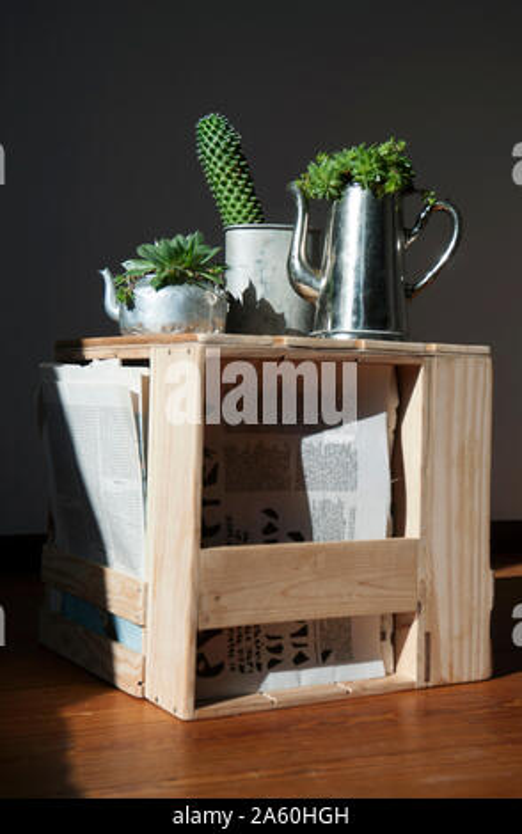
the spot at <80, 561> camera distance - 204 cm
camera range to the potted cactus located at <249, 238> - 213 cm
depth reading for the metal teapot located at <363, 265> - 202 cm
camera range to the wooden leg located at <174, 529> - 186 cm
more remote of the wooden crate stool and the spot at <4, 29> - the spot at <4, 29>
